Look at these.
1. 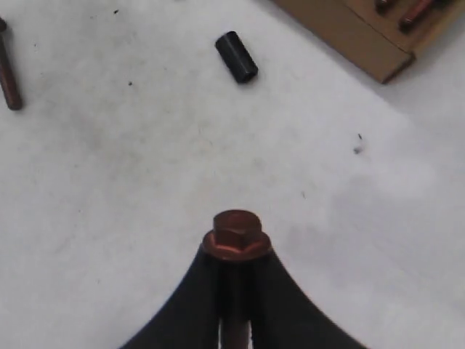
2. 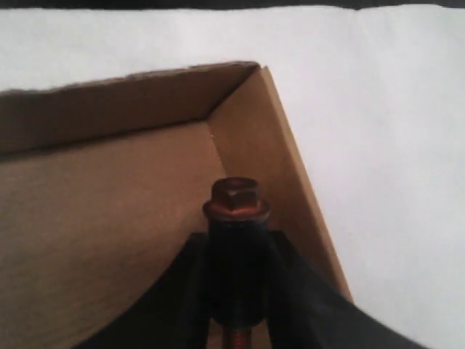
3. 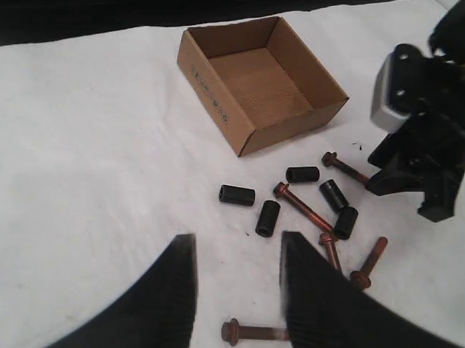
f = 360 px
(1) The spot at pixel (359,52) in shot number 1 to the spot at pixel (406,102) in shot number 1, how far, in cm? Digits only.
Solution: 5.0
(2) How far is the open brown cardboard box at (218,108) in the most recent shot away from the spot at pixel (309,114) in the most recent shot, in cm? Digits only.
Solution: 10.4
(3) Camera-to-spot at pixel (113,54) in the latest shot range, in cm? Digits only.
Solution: 42.4
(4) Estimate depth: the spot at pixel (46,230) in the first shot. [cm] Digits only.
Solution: 25.4
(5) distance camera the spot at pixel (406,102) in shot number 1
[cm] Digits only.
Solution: 25.4
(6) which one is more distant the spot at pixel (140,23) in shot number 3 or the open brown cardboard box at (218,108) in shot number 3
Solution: spot at pixel (140,23) in shot number 3
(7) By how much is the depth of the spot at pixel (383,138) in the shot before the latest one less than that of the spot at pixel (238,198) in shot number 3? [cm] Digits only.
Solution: 12.4
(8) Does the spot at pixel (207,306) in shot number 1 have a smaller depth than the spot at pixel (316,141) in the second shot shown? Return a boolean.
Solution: true
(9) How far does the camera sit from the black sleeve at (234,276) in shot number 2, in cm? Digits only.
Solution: 10.0
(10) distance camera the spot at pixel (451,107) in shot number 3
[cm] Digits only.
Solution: 26.3
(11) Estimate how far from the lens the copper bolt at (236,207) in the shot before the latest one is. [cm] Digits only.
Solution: 9.8
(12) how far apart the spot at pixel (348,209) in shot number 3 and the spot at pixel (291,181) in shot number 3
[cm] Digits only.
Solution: 6.7
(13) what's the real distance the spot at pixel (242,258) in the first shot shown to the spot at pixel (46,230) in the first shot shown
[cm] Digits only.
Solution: 21.1
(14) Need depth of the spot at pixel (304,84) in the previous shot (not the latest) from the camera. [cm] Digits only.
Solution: 22.2
